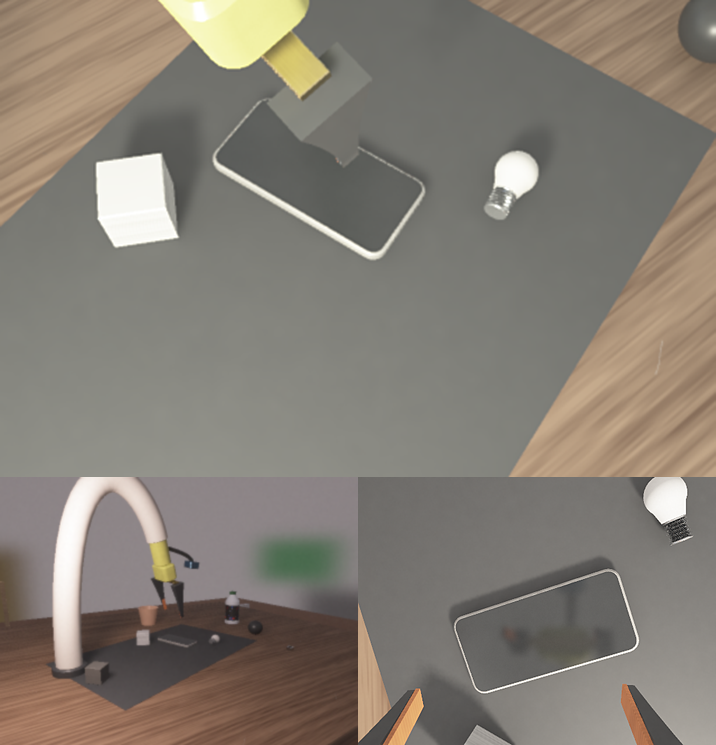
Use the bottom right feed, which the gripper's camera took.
Input: From the wrist camera, does the bulb show up left or right of the gripper?
Output: right
Input: Compute the distance along the gripper's forward axis from the finger tips to the phone. In centimeters, please. No need to be exact.
Output: 10 cm
Input: The phone is to the right of the end effector, true? Yes or no?
Output: yes
Input: tcp to the bulb along the approach axis, how far
In centimeters, please. No need to be exact.
Output: 10 cm
